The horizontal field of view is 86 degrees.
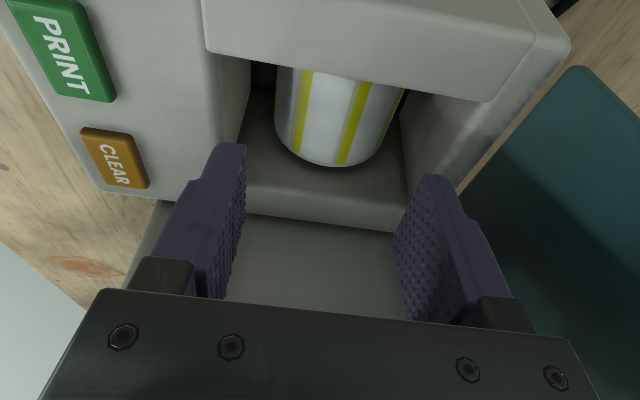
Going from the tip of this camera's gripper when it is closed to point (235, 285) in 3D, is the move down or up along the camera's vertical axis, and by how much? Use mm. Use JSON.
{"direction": "down", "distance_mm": 41}

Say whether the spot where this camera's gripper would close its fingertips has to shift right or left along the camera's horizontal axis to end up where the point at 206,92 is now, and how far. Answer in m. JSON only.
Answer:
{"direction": "left", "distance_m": 0.043}

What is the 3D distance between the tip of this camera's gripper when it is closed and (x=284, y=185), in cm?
4.2

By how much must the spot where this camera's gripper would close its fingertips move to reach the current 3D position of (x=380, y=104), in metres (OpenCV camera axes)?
(0.023, -0.039, 0.013)

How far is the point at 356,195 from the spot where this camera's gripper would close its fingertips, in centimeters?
4.3

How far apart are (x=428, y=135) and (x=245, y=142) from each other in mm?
92

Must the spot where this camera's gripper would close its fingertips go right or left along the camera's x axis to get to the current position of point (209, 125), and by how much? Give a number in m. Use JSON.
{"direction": "left", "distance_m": 0.046}

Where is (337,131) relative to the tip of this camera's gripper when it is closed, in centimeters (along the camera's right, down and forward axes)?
(0.5, -3.0, 2.1)

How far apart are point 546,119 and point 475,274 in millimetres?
56

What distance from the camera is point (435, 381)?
61 millimetres

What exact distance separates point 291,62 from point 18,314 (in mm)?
2394

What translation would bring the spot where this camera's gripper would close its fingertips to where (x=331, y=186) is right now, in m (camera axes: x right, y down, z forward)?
(0.003, -0.006, 0.041)

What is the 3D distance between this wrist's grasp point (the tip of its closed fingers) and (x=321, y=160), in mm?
42

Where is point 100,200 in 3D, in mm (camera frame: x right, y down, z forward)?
(-227, 1, 355)

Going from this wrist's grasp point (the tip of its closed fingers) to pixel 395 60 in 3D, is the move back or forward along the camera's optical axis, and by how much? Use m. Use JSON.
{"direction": "back", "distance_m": 0.024}

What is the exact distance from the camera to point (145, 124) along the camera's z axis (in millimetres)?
135

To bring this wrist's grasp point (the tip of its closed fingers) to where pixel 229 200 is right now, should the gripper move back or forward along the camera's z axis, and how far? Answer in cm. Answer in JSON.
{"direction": "back", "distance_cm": 3.6}

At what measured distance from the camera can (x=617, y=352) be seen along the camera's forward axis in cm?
9.1

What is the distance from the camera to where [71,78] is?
11.4 cm

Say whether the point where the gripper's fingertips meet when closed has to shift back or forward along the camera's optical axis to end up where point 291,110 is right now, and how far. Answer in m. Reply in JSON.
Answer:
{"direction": "forward", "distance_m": 0.023}
